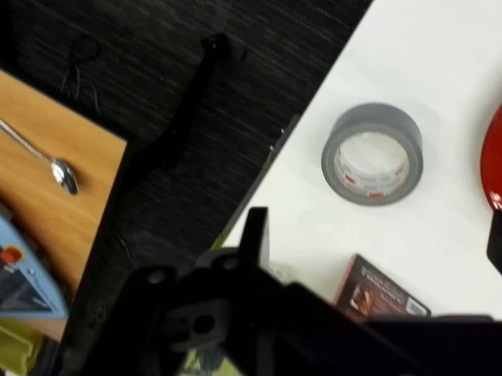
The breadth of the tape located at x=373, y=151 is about 9.9 cm.
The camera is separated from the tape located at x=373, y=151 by 45.5 cm.
